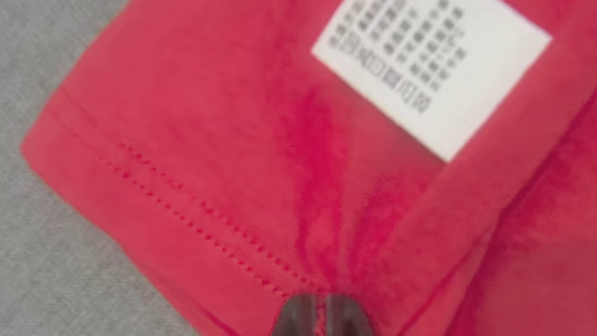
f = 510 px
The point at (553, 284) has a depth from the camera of 8.7cm.
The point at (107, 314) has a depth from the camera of 11.5cm.
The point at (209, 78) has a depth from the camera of 10.8cm.
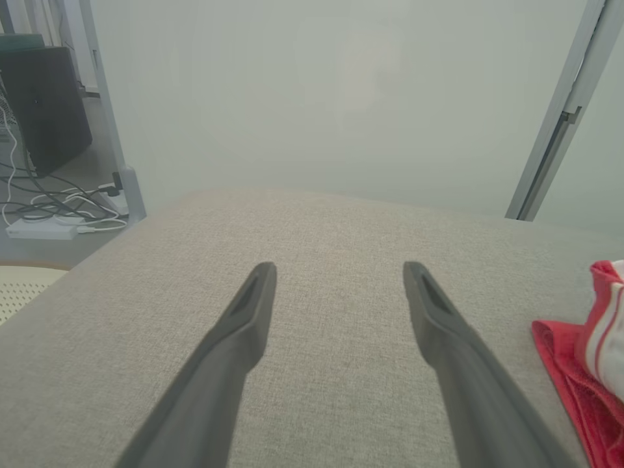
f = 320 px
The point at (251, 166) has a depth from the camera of 74.8cm.
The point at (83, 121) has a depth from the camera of 154.8cm.
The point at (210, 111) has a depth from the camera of 69.6cm.
